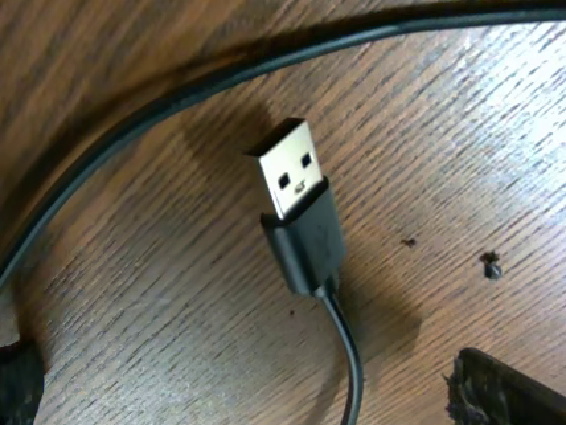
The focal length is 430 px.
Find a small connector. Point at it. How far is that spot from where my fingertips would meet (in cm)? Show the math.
Where the fingertips would meet: pixel (249, 365), depth ≈ 9.5 cm
Small connector: pixel (302, 229), depth ≈ 7.5 cm
Forward = object depth - fingertip depth = 7.5 - 9.5 = -2.0 cm
Right of the fingertips ≈ 0.9 cm
Down from the fingertips ≈ -3.1 cm
Total distance = √(forward² + right² + down²) = √((-2.0)² + 0.9² + (-3.1)²) = 3.8 cm
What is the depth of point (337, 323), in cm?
9.3
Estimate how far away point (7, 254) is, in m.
0.080
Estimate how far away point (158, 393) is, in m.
0.103
